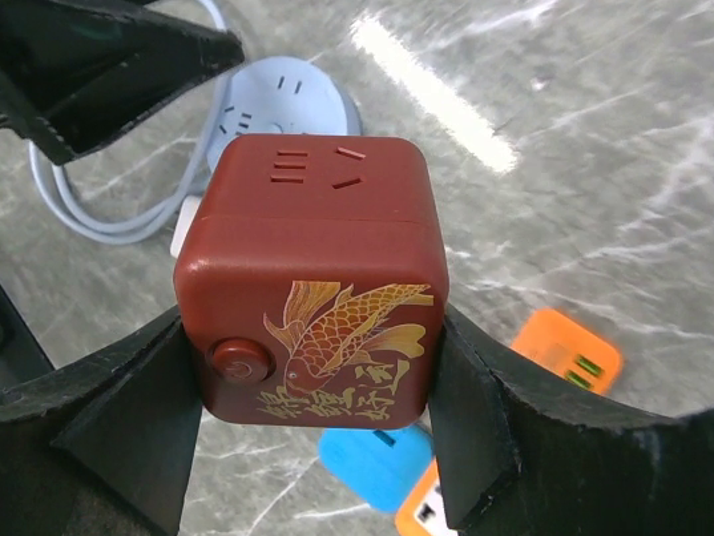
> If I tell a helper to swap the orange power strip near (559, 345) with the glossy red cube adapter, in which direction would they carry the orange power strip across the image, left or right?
Left
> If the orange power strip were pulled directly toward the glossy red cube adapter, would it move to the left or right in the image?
Left
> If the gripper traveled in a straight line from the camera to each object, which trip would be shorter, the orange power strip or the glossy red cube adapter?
The glossy red cube adapter
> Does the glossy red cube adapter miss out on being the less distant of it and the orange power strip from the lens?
No
